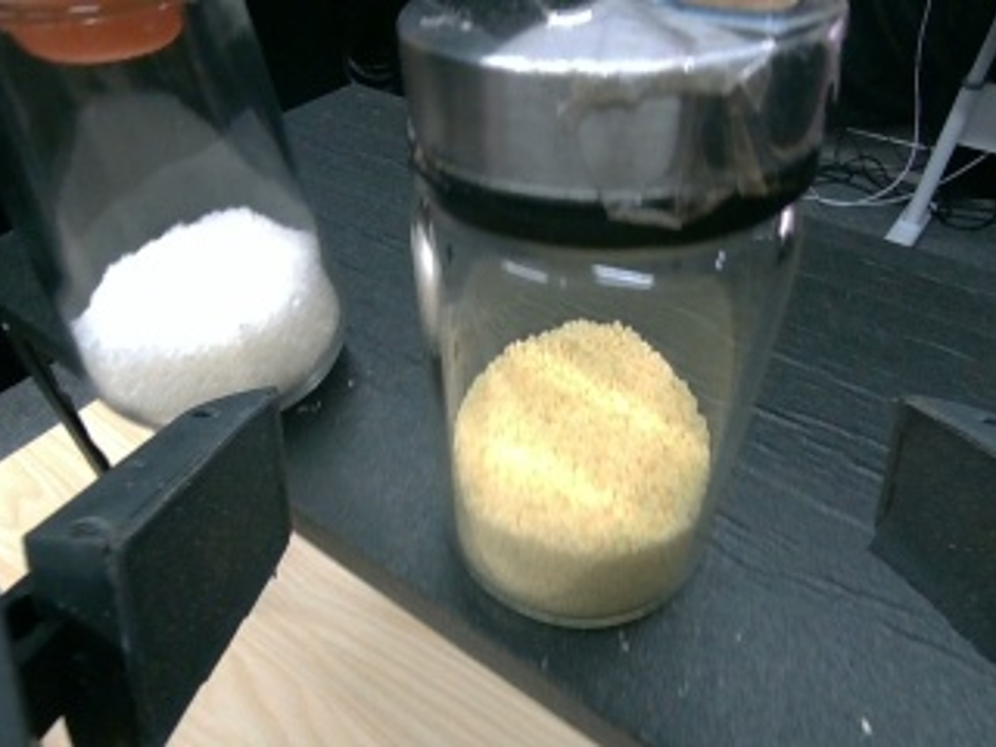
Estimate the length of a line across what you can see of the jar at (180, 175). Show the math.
Physical size ≈ 5.5 cm
Edge pixels: (18, 229), (283, 141)
Size in pixels = √((283 − 18)² + (229 − 141)²) = 279 px
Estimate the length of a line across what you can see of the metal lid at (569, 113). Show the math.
Physical size ≈ 4.7 cm
Edge pixels: (412, 113), (823, 113)
Size in pixels = 823 − 412 = 411 px
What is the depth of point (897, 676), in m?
0.128
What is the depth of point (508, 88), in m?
0.069
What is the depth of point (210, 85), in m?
0.126
